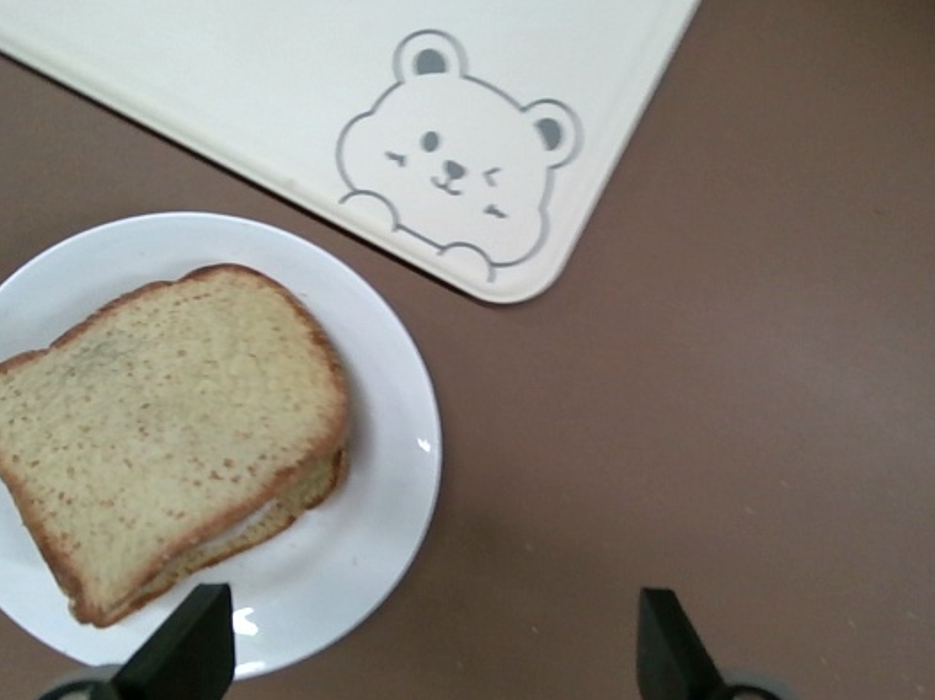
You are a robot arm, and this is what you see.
> For a straight-on approach to the bread at (x=157, y=432), what lateral and vertical repositioning does the gripper need first? Answer in mm. Positive means right and up.
-131, 11
> What distance lies between the plate at (x=377, y=512) and the tips of the gripper? Answer in mm.
199
> How far must you still advance to be level with the bread at (x=157, y=432)? Answer in mm.
136
